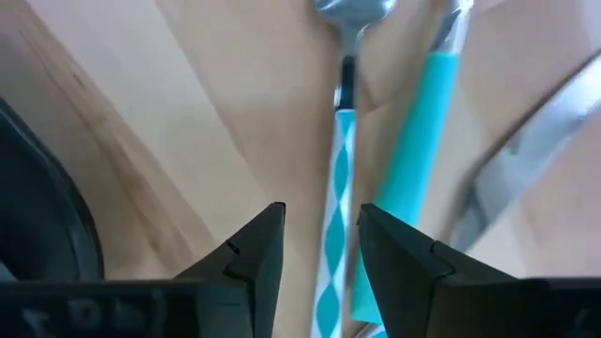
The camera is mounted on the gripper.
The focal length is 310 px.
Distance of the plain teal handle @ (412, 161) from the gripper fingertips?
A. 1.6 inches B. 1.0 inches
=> A
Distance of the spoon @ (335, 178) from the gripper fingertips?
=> 0.8 inches
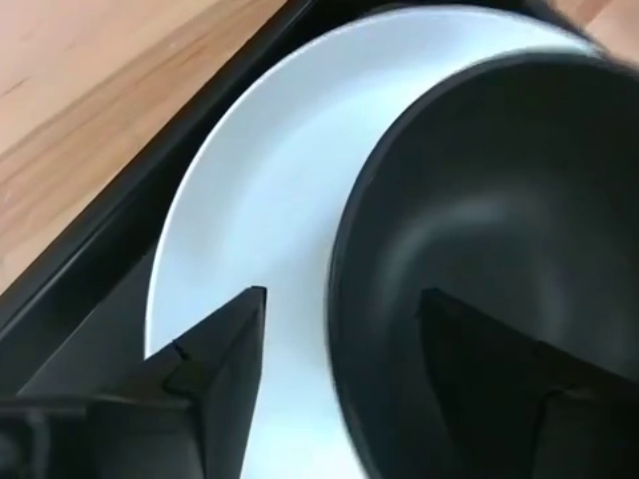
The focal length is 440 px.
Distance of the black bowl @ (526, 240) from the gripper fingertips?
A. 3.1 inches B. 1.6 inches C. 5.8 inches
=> A
